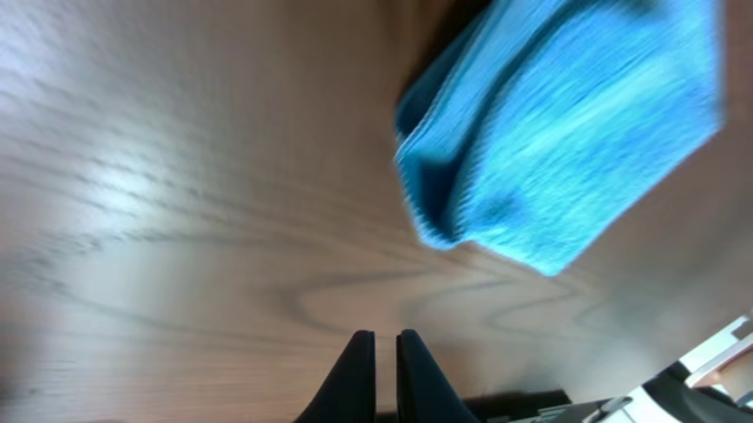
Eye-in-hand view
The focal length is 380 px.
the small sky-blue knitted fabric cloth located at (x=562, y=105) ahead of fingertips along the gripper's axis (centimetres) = 8.3
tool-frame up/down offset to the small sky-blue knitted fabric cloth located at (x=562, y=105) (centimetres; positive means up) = 4.4
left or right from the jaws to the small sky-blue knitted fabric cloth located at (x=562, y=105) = right
